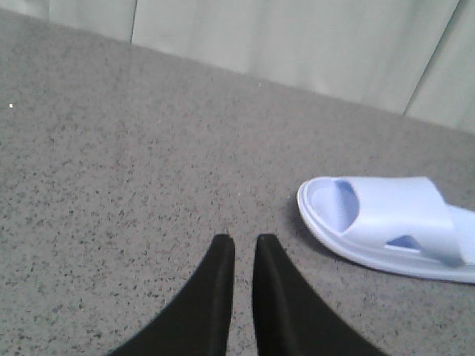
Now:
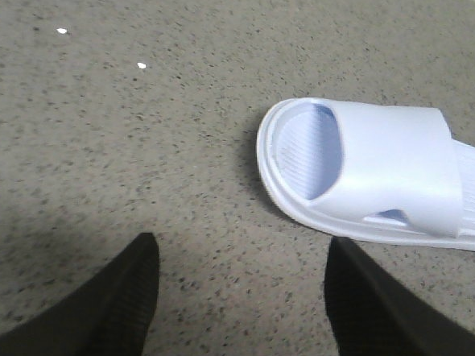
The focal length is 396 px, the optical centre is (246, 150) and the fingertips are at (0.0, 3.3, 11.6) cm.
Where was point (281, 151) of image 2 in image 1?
[315, 205]
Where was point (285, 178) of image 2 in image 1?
[322, 219]
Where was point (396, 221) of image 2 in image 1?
[412, 249]
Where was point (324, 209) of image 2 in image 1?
[353, 237]
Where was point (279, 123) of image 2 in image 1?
[311, 189]
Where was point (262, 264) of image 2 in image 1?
[315, 282]
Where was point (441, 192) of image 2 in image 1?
[438, 221]
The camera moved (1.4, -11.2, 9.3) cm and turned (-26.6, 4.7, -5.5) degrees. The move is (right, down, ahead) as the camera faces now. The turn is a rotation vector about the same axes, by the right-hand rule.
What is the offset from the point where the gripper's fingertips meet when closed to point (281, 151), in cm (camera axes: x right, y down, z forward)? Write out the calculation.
In image 1: (315, 205)
Lens distortion: small
With the camera's turn undone = (315, 205) rotated by (26.6, -4.7, 5.5) degrees = (287, 22)
Disparity in y = 22 - 151 = -129 px
Pixels from centre = 22 - 150 = -128 px
Depth = (focal length * move down - pixels from centre * move ahead) / disparity = (396 * (-11.2) - (-128) * 9.3) / (-129) = (-4435.2 - (-1190.4)) / (-129) = -3244.8 / (-129) = 25.2 cm
Right of the camera = (x - centre x) * depth / focal length = (281 - 246) * 25.2 / 396 = 2.2 cm
Down from the camera = (y - centre y) * depth / focal length = (151 - 150) * 25.2 / 396 = 0.1 cm
Offset = (right, down, depth) - fingertips = (2.2, 0.1, 25.2) - (0.0, 3.3, 11.6) = (2.2, -3.2, 13.6) cm
Is that point where the fingertips would close? no
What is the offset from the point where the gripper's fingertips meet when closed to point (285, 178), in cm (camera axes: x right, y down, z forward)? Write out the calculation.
In image 1: (322, 219)
Lens distortion: small
With the camera's turn undone = (322, 219) rotated by (26.6, -4.7, 5.5) degrees = (292, 37)
Disparity in y = 37 - 178 = -141 px
Pixels from centre = 37 - 150 = -113 px
Depth = (focal length * move down - pixels from centre * move ahead) / disparity = (396 * (-11.2) - (-113) * 9.3) / (-141) = (-4435.2 - (-1050.9)) / (-141) = -3384.3 / (-141) = 24.0 cm
Right of the camera = (x - centre x) * depth / focal length = (285 - 246) * 24.0 / 396 = 2.4 cm
Down from the camera = (y - centre y) * depth / focal length = (178 - 150) * 24.0 / 396 = 1.7 cm
Offset = (right, down, depth) - fingertips = (2.4, 1.7, 24.0) - (0.0, 3.3, 11.6) = (2.4, -1.6, 12.4) cm
Is that point where the fingertips would close? no
